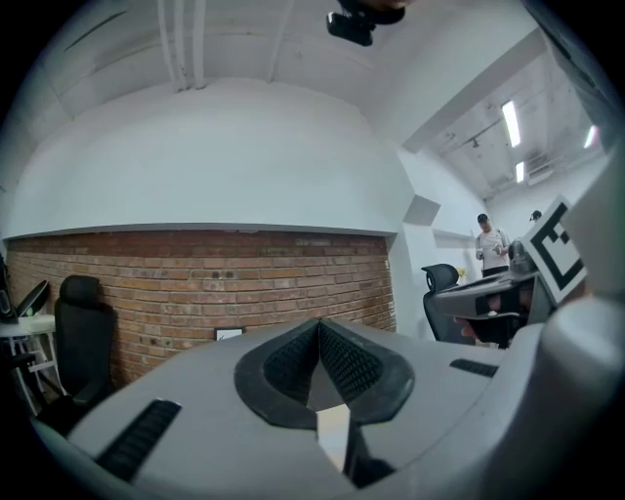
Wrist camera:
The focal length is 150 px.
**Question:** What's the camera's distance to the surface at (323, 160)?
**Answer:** I'd say 88.2 centimetres.

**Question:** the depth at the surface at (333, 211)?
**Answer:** Looks like 80.8 centimetres.

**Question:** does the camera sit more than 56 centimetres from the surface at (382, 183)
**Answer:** yes

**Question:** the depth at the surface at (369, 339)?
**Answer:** Depth: 7.3 centimetres.

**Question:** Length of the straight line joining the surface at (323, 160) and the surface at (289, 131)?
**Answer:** Roughly 33.6 centimetres in a straight line.

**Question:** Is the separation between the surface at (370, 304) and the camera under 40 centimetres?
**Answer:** no

